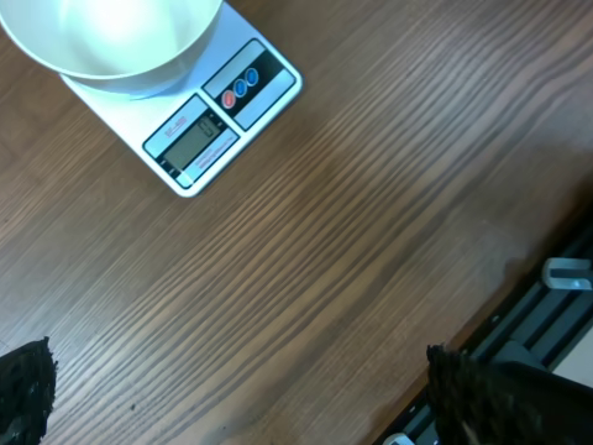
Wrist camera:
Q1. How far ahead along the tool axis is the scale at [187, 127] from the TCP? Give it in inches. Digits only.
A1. 10.9

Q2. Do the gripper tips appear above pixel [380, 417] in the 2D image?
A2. yes

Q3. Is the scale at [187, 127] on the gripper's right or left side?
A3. left

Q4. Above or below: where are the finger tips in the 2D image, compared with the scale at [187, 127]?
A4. below

